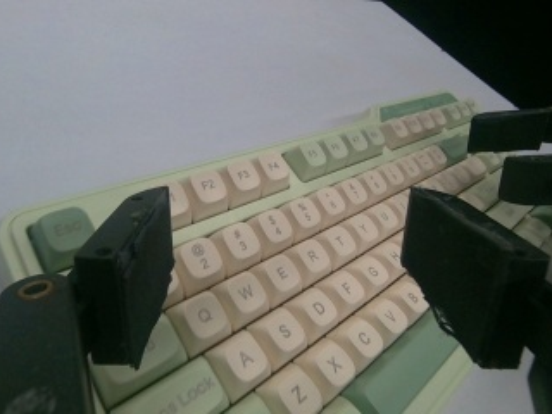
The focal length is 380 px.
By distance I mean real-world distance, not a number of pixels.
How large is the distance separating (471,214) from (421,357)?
0.094 m

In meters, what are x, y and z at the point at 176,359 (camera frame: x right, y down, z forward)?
(-0.031, 0.048, 0.116)

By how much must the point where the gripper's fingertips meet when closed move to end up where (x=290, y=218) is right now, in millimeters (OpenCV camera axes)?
(4, 3, 56)

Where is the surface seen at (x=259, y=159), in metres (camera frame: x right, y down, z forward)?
(-0.008, -0.022, 0.176)

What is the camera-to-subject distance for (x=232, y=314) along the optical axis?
0.133 m

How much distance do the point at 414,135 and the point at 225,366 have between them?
206 mm

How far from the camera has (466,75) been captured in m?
0.504

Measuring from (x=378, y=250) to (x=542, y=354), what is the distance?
0.115 meters

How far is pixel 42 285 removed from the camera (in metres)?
0.067

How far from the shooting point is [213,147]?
0.229 m

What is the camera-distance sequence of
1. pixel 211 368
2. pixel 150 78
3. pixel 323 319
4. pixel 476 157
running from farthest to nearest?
pixel 476 157, pixel 150 78, pixel 323 319, pixel 211 368

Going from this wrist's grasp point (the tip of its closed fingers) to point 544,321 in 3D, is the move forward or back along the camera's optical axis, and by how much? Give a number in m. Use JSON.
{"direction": "back", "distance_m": 0.043}

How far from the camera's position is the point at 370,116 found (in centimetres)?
26.8

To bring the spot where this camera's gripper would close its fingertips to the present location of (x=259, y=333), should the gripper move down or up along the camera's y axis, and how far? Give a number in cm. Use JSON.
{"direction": "down", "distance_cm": 4.3}

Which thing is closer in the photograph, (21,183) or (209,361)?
(209,361)

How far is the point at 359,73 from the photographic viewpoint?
1.242 feet

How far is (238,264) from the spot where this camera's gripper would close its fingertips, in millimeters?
41

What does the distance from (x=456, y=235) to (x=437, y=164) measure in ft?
0.596

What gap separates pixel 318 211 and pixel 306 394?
8.3 centimetres

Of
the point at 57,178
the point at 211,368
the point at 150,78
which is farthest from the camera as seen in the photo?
the point at 150,78

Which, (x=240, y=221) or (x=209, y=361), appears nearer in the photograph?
(x=209, y=361)

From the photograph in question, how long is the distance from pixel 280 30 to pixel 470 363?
328 mm

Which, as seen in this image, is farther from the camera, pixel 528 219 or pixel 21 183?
pixel 528 219

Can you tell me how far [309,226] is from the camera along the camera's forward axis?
0.170m

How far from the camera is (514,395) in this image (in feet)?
0.662

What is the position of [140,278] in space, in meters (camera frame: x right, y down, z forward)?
(-0.028, 0.015, 0.075)

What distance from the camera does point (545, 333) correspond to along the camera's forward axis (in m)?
0.068
